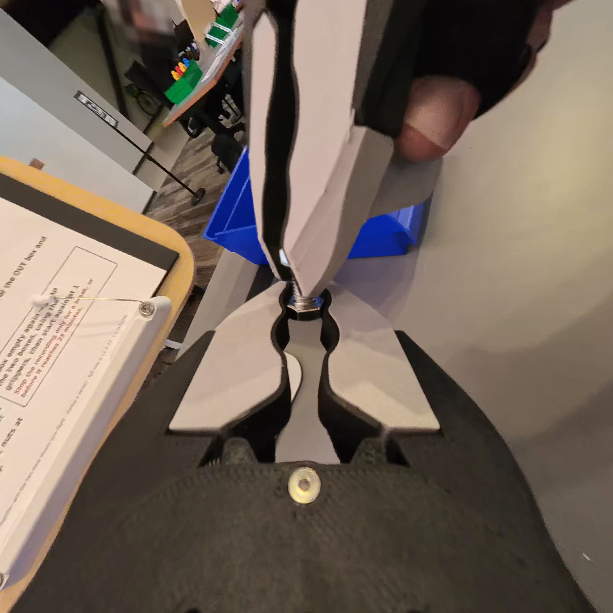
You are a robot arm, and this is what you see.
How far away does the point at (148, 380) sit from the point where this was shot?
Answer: 1832 mm.
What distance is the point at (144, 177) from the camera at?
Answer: It's 4616 mm away.
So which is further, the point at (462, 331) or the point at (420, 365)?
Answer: the point at (462, 331)
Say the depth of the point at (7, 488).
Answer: Close to 183 mm.
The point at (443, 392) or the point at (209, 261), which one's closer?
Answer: The point at (443, 392), I think.
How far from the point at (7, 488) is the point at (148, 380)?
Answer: Straight line: 1925 mm.
